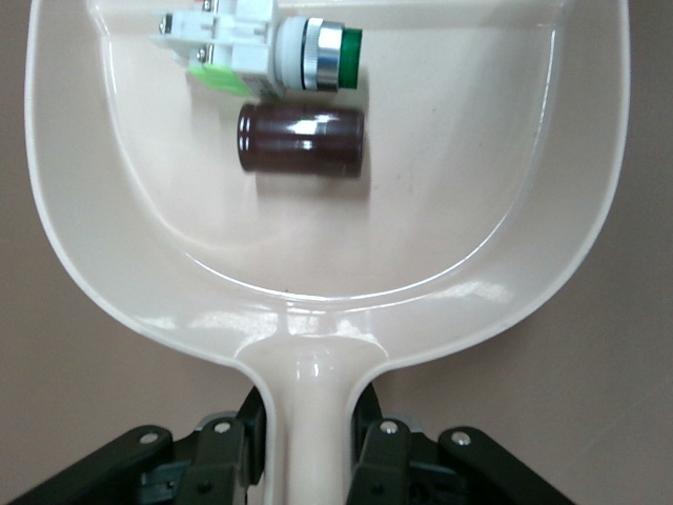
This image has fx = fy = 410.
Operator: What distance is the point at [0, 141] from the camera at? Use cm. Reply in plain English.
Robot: Relative to the camera, the point at [0, 141] sits at a depth of 26.4cm.
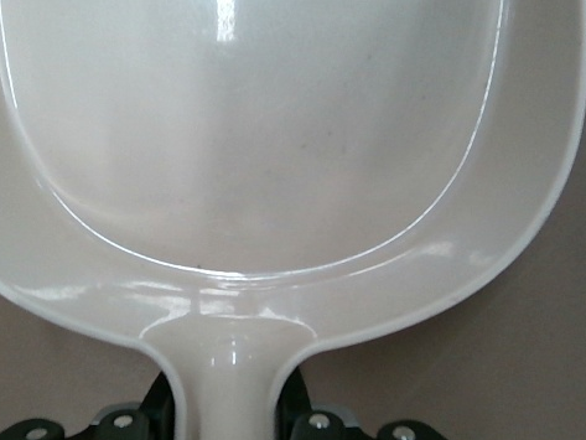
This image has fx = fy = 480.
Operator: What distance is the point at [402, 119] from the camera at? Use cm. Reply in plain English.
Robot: Relative to the camera, the point at [402, 119] sits at a depth of 20.3cm.
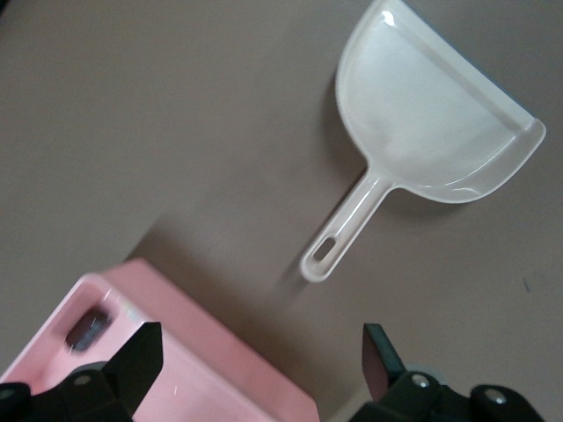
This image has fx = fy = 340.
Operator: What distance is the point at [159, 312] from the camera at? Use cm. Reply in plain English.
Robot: Relative to the camera, the point at [159, 312] sits at a depth of 34.6cm.
